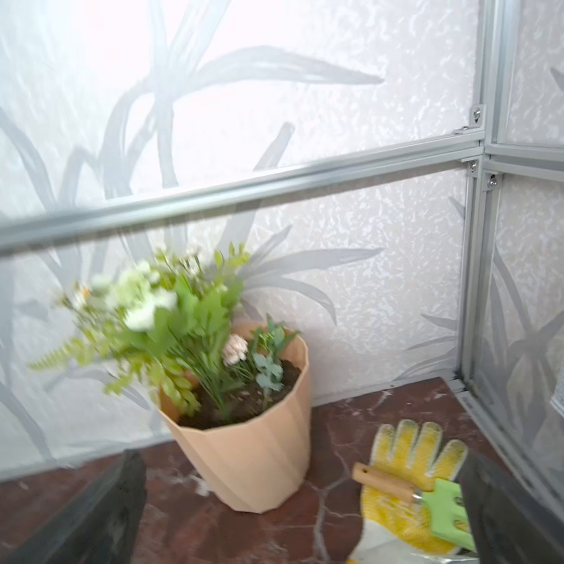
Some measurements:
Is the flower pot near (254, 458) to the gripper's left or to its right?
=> The side of the gripper that the flower pot near (254, 458) is on is the left.
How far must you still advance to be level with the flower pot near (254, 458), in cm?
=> Along the gripper's pointing direction, the flower pot near (254, 458) lies ahead of the fingertips by 18.2 cm.
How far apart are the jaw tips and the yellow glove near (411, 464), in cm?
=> The distance from the fingertips to the yellow glove near (411, 464) is 41.9 cm.
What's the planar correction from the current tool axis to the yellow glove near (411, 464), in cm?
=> Aligning the claw with the yellow glove near (411, 464) in the gripper's frame takes 15.1 cm right and 31.8 cm down.
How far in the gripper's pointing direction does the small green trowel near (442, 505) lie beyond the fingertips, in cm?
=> Counting only the direction the gripper points, the small green trowel near (442, 505) is ahead of the jaw tips by 17.4 cm.
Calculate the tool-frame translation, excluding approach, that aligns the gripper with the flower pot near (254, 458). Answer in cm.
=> Aligning the claw with the flower pot near (254, 458) in the tool frame takes 5.5 cm left and 24.7 cm down.
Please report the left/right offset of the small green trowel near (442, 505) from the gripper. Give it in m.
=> To be in line with the small green trowel near (442, 505), the fingertips should slide 0.174 m right.
